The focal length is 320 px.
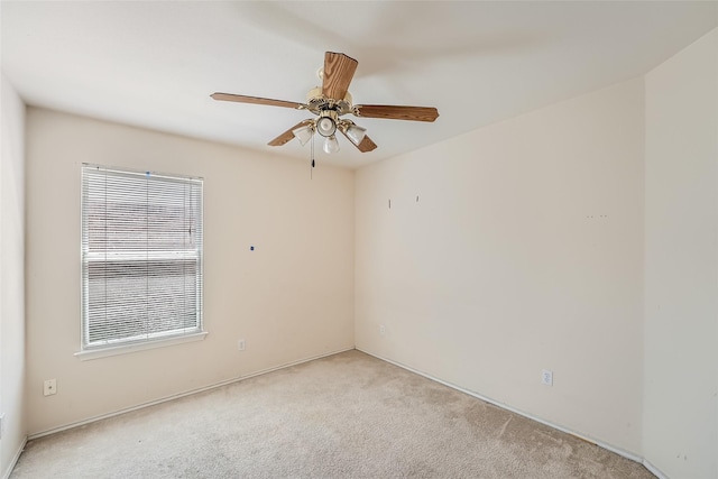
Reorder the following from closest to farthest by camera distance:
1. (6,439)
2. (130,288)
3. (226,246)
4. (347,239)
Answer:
(6,439) < (130,288) < (226,246) < (347,239)

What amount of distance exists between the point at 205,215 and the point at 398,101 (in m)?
2.09

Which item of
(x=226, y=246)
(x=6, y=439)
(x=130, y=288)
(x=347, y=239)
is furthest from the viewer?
(x=347, y=239)

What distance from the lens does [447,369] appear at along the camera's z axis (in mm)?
3102

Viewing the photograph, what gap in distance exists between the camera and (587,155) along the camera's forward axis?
7.22 feet

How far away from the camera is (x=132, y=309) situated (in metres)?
2.68

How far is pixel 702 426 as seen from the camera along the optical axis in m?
1.62

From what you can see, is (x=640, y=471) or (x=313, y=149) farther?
(x=313, y=149)

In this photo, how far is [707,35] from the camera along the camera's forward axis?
1564 mm

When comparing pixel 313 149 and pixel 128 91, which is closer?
pixel 128 91

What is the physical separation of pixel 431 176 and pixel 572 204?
1.32m

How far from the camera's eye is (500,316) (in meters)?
2.68

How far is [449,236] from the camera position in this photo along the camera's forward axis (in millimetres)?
3098

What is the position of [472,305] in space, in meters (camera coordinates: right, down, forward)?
(1.04, 0.61, 2.89)

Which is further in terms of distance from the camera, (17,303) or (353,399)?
(353,399)

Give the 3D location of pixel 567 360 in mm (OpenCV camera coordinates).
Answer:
(1507, 877, 2289)

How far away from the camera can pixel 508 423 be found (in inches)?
95.1

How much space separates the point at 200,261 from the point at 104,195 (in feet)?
3.00

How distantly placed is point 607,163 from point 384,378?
8.69ft

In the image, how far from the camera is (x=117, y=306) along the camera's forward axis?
8.57 ft

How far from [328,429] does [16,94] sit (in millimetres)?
3100

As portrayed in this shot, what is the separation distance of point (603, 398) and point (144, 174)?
390 centimetres

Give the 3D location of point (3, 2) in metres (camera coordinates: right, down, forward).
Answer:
(-1.49, -0.99, 1.33)
